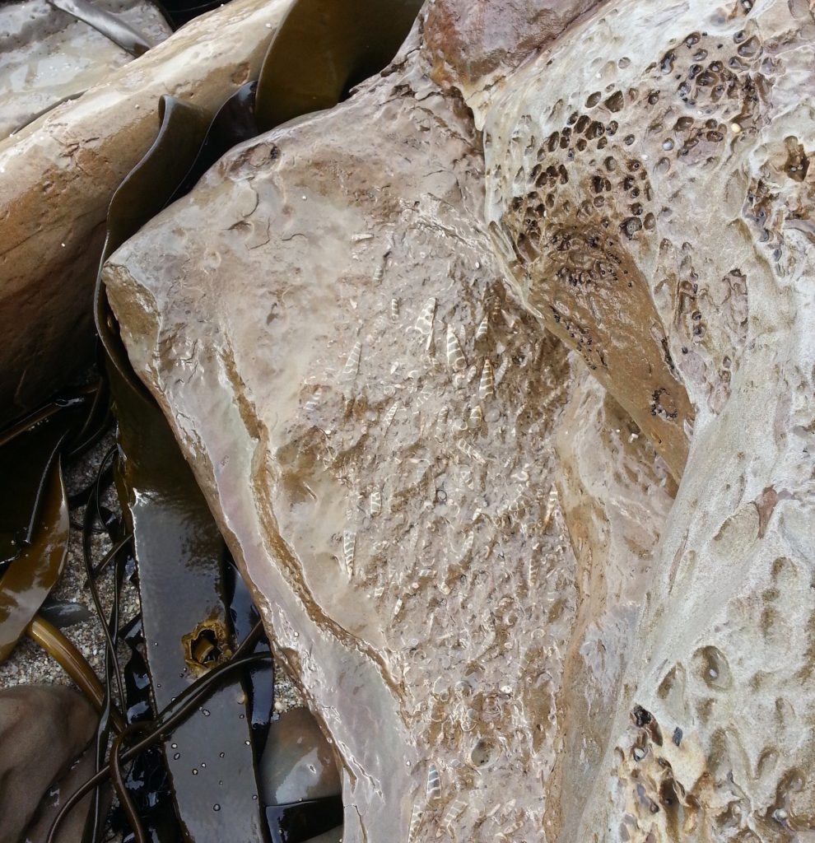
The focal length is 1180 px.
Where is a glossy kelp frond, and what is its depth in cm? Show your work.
Location: (223, 134)
Edges: (174, 201), (256, 82)
Apparent size = √((256 − 174)² + (201 − 82)²) = 145 px
Real size ≈ 14.0 cm
Depth = focal length × real size ÷ apparent size = 1180 × 14.0 ÷ 145 = 113.9 cm
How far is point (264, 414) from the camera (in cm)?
100.8
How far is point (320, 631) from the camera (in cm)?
96.0
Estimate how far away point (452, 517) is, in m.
0.956
